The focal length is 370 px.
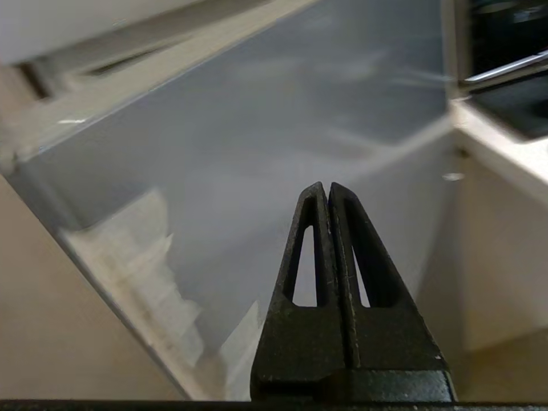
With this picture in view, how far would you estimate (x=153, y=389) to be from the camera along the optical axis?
3.247 ft

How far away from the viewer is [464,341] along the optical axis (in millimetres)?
1119

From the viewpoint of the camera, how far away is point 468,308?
1079 mm

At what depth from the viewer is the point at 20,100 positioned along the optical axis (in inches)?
23.22
